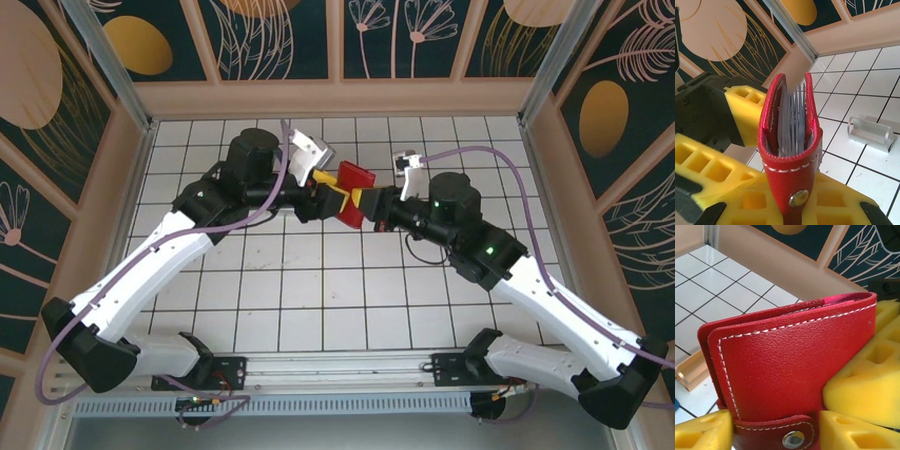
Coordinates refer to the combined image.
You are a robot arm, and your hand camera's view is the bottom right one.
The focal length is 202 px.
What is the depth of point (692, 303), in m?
0.55
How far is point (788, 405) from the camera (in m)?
0.09
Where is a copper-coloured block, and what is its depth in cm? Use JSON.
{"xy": [690, 370], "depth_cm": 41.2}
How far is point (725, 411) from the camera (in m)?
0.09
